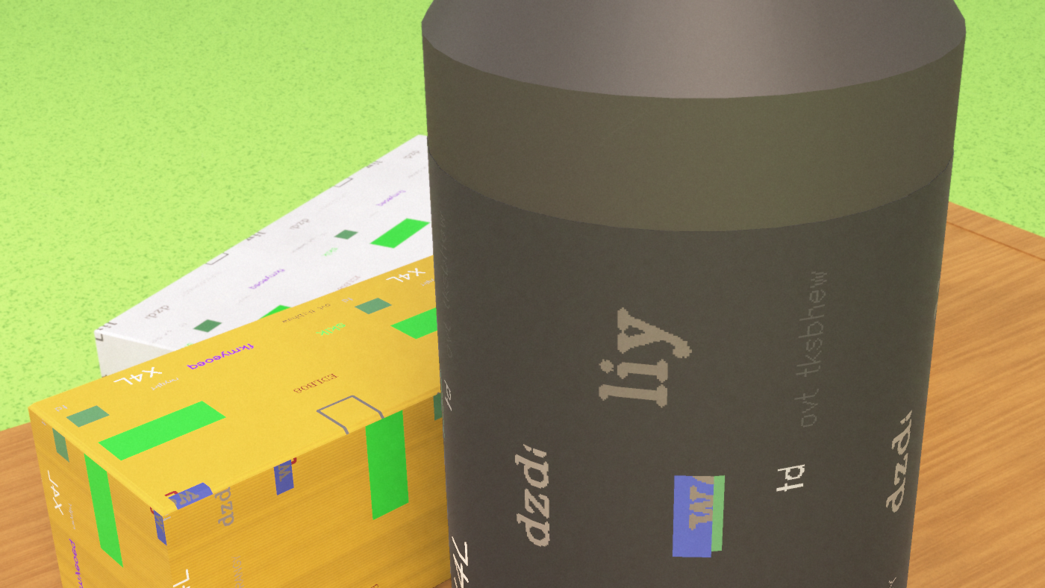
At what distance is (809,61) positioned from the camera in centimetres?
15.4

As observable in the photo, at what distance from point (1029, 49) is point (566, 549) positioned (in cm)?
112.8

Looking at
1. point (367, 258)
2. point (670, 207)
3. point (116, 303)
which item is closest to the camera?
point (670, 207)

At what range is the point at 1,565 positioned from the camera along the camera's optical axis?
26.0 cm

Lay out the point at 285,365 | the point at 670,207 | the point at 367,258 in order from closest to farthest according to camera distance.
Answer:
1. the point at 670,207
2. the point at 285,365
3. the point at 367,258

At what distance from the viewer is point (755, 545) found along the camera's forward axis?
0.177 metres

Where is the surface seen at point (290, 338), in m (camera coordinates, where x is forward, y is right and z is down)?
(0.253, -0.040, 0.008)

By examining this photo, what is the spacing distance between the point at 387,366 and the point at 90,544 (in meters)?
0.055

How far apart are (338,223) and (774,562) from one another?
606 mm

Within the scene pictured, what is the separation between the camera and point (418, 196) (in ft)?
2.621

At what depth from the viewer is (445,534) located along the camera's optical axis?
248mm

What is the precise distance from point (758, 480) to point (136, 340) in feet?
1.704

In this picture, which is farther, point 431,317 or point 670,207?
point 431,317

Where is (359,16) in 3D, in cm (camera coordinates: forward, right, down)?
(135.2, -15.0, -25.5)

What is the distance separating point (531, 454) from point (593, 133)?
4.3 centimetres

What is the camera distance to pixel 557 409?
0.174 meters

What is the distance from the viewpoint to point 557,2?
15.9 centimetres

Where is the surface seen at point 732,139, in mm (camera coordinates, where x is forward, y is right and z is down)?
(154, 22, -16)

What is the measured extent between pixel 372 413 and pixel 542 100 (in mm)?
85

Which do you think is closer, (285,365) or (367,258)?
(285,365)

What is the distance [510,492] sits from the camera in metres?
0.185

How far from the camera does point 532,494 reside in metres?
0.182
